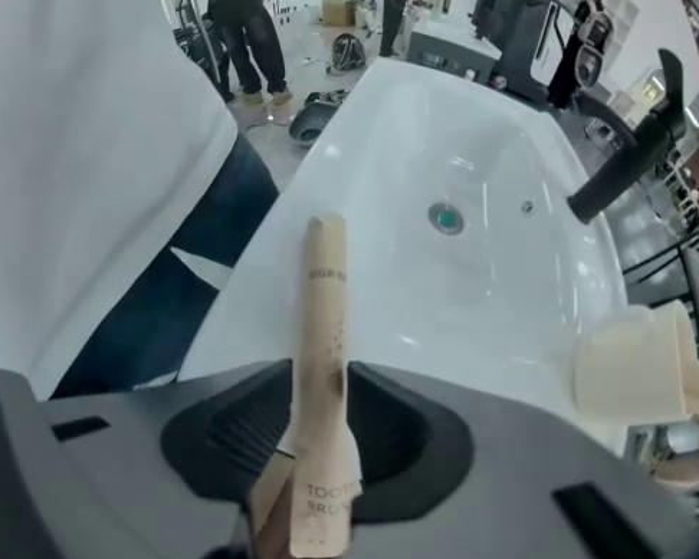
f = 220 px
Operator: I need to know: is the white ceramic sink near [492, 160] nearer the camera than the spot at [335, 61] is? Answer yes or no.
Robot: yes
Operator: does the beige paper-wrapped toothbrush near [322, 303] sit further than 0.08 meters away from the lens
Answer yes or no.
Robot: yes
Operator: The spot at [343, 53] is how far from the camera?
Robot: ~1.621 meters
Operator: Which is the closer of the two, the spot at [324, 417] or the spot at [311, 81]?
Robot: the spot at [324, 417]
Operator: How far is the spot at [391, 69] from where the picture was taken?
Robot: ~0.295 meters
